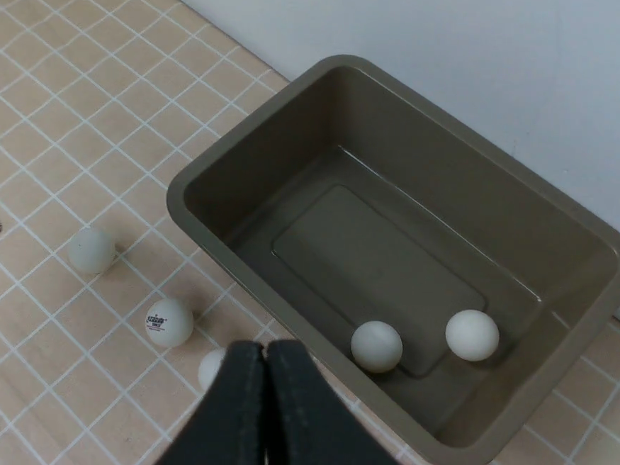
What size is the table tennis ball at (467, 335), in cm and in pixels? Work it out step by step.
Real size ≈ 3.9 cm
Edges: (446, 335), (498, 335)
Size in the image = 498 - 446 = 52 px
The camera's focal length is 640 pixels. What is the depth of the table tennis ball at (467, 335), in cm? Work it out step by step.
Depth = focal length × real size / size in the image = 640 × 3.9 / 52 = 48.0 cm
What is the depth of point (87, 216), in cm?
60.7
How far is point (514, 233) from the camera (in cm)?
53.7
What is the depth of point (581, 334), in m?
0.443
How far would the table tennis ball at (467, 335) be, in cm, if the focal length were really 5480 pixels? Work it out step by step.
Depth = focal length × real size / size in the image = 5480 × 3.9 / 52 = 411.0 cm
